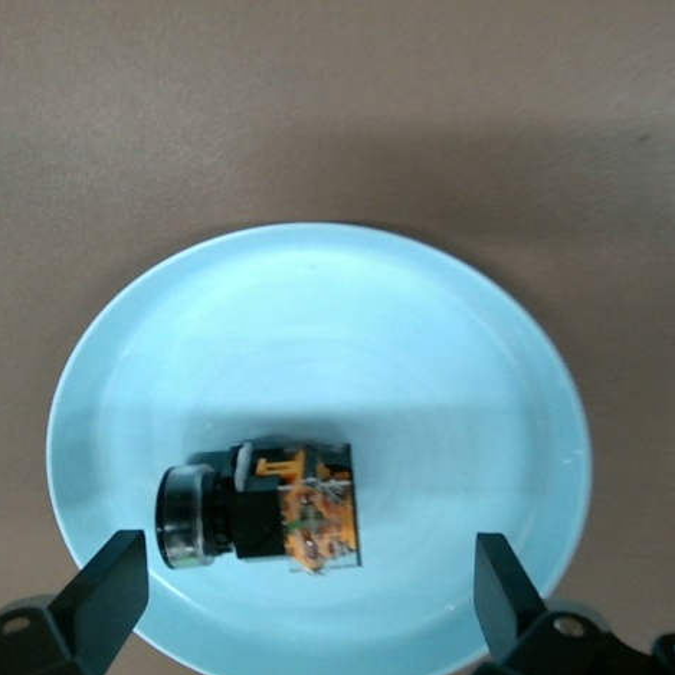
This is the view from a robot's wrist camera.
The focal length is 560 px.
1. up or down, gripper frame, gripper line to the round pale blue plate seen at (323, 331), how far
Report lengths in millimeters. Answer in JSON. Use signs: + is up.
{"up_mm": 66}
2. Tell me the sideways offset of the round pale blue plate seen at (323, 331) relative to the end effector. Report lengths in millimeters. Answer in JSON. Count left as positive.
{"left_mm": -3}
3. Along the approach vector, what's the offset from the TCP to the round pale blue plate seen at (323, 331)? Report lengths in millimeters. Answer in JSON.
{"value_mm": 31}
